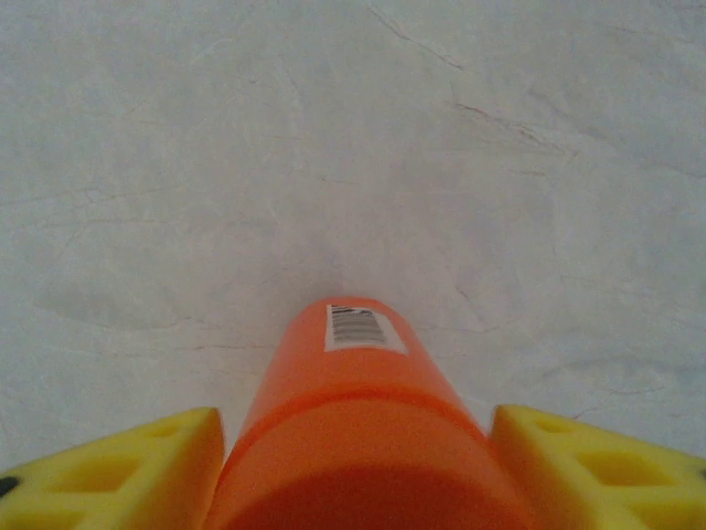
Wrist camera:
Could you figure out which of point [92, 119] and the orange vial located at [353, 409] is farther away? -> point [92, 119]
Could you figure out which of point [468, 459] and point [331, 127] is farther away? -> point [331, 127]
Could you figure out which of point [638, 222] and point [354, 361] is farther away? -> point [638, 222]
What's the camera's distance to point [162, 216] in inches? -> 6.3
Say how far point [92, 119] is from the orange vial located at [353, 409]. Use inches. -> 5.9
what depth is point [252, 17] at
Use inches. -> 6.5
